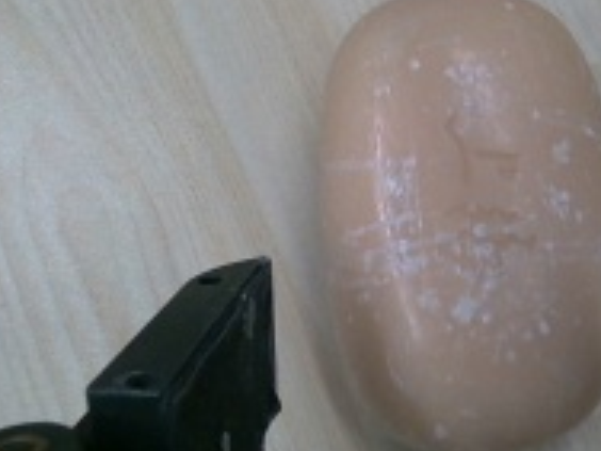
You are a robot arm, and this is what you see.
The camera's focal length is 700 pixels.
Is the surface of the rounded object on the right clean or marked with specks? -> Marked with white specks
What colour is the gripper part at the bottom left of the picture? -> The gripper part is black.
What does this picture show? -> A close-up of a smooth, rounded, tan object that looks like a bar of soap on a pale wood-grain surface, with part of a black gripper at the lower left.
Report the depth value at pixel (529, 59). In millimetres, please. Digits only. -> 127
